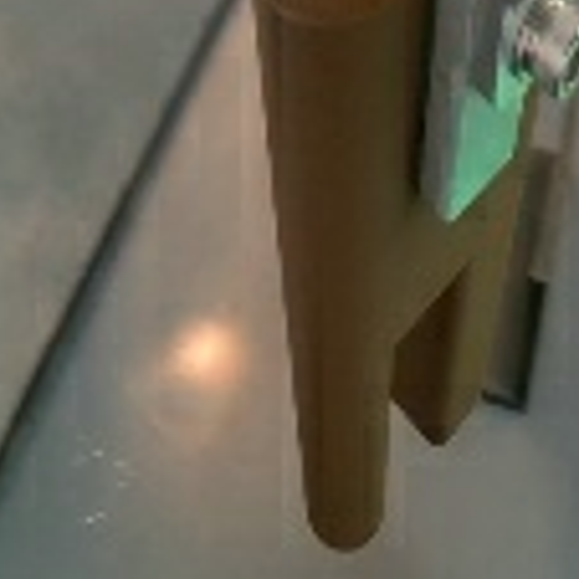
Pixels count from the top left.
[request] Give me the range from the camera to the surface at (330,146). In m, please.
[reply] 0.128 meters or so.
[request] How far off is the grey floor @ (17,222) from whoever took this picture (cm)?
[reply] That's 40.2 centimeters.
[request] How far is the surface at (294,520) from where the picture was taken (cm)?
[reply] Approximately 35.3 centimeters.
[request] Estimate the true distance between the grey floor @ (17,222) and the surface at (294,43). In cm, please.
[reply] About 31.5 centimeters apart.
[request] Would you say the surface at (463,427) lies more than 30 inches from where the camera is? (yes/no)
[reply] No.
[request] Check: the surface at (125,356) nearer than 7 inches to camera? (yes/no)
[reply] No.
